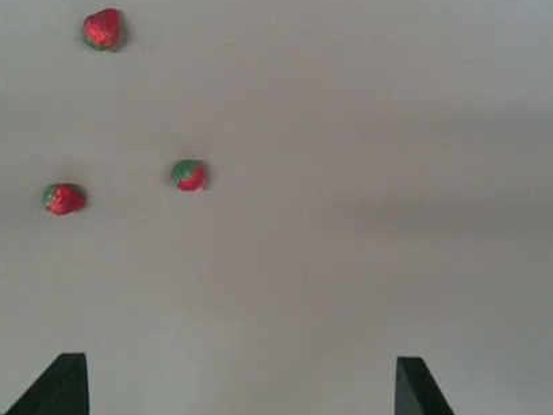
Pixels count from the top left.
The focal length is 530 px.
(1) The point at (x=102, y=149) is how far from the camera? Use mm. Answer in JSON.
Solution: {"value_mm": 527}
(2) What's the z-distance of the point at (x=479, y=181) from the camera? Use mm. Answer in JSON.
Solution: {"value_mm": 544}
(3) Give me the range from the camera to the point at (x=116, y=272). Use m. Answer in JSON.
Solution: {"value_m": 0.582}
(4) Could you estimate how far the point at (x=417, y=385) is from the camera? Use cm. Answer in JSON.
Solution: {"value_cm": 13.1}
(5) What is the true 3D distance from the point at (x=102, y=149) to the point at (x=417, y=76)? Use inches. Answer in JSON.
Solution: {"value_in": 12.6}
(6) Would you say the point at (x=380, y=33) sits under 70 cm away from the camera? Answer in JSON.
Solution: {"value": true}
